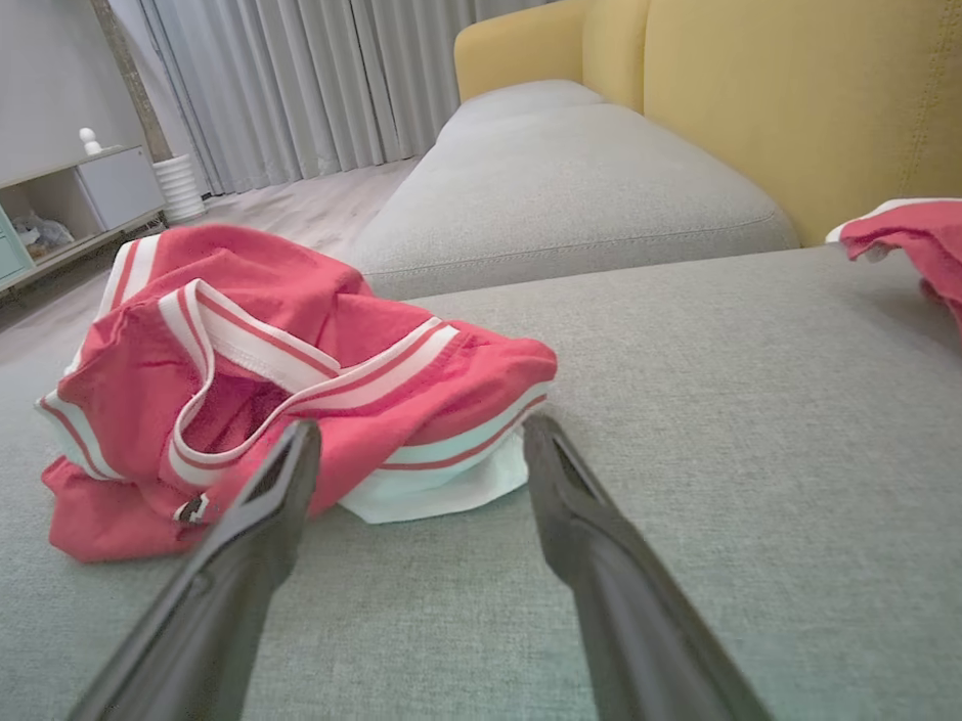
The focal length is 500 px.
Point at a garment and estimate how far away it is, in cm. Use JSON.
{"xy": [244, 341], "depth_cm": 19.5}
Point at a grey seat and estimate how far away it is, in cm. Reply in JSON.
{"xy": [558, 190], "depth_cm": 63.5}
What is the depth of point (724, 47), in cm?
74.8
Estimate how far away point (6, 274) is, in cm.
187.9
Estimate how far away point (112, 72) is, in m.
2.793
